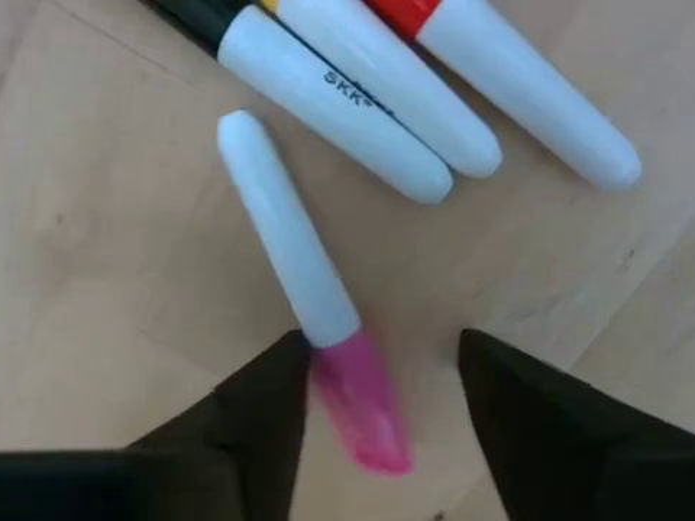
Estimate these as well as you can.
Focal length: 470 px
lateral move to align with the red-capped marker seen at x=459, y=28 (centimeters; count left as positive)	-1.2
TCP correction for the pink-capped marker seen at x=351, y=374 (centimeters; use signs: + is left and up)	[0.7, -0.3]
the black cap seen at x=193, y=20 left or right of hand	left
tip-to-black-capped marker seen at x=228, y=26 offset (centimeters; positive means left and up and forward)	[2.9, 6.7, -0.5]
